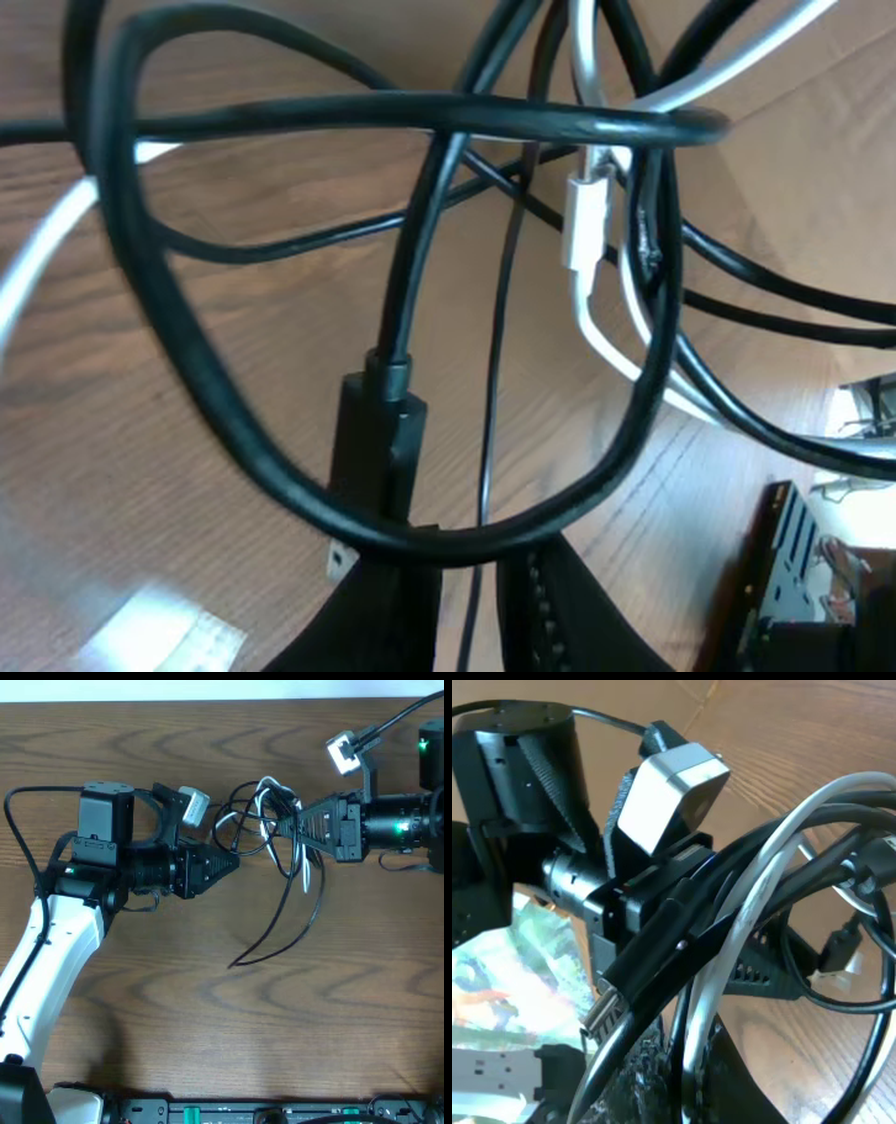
Query: I'd like to know which is nearer the camera: the black plug at column 378, row 439 or point column 828, row 406.
A: the black plug at column 378, row 439 B: point column 828, row 406
Result: A
Query: The black plug at column 378, row 439 and point column 181, row 536: distance?
A: 38.9 cm B: 20.1 cm C: 10.3 cm D: 75.4 cm
Result: B
Query: What's the distance between point column 349, row 197 and point column 747, row 122?
A: 160.9 cm B: 42.1 cm C: 65.8 cm D: 102.9 cm
Result: C
Query: Hey, which is nearer the camera, point column 181, row 536 or point column 747, row 122?
A: point column 181, row 536 B: point column 747, row 122
Result: A
Query: Please tell me the depth of point column 13, row 637 as seen from the camera.
A: 21.2 cm B: 8.3 cm C: 5.2 cm D: 13.2 cm
Result: A
Query: Estimate, in the real 3D scene, the distance from point column 278, row 210 to point column 13, row 637.
A: 14.4 cm B: 9.4 cm C: 22.2 cm D: 34.1 cm
Result: C
Query: Find the real distance, not the image one, between point column 151, row 553 and point column 828, row 406.
A: 166.0 cm B: 336.4 cm C: 82.0 cm
Result: C
Query: Point column 151, row 553 is how far from the camera?
A: 24.6 cm B: 7.2 cm C: 13.3 cm D: 45.3 cm
Result: A
